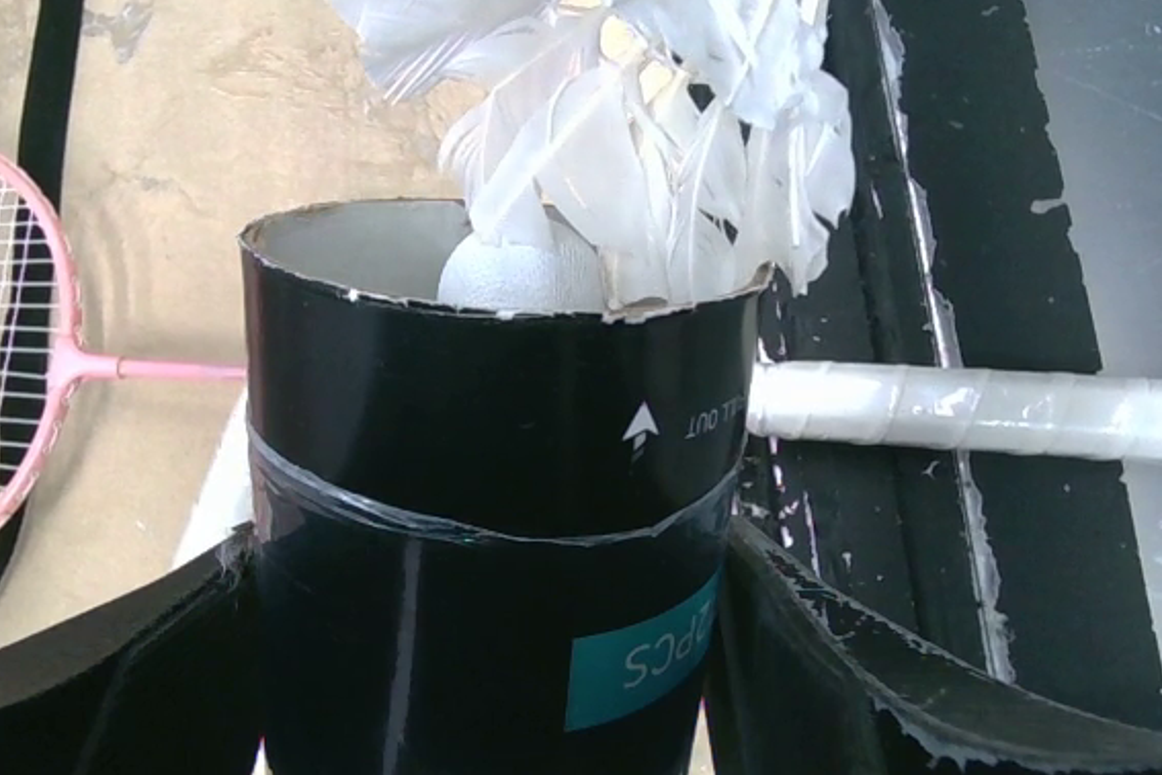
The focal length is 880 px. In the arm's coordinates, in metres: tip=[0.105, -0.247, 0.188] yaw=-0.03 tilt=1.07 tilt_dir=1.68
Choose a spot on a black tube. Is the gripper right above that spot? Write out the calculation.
Black tube: pixel (496, 484)
Where the gripper would land: (512, 538)
Offset right in the image ≈ 0.015 m
Offset up in the image ≈ 0.002 m
Image right, in the arm's axes = (cos(yaw), sin(yaw)) = (cos(-0.03), sin(-0.03)) = (1.000, -0.030)
Image up, in the arm's axes = (-sin(yaw), cos(yaw)) = (0.030, 1.000)
Move = offset right × image right + offset up × image up = 0.015 × (1.000, -0.030) + 0.002 × (0.030, 1.000) = (0.015, 0.002) m
New position = tip + move = (0.105, -0.247) + (0.015, 0.002) = (0.120, -0.245) m
Distance to move = √(0.015² + 0.002²) = 0.015 m
Lined up (within 0.02 m)? 0.015 < 0.02, so yes
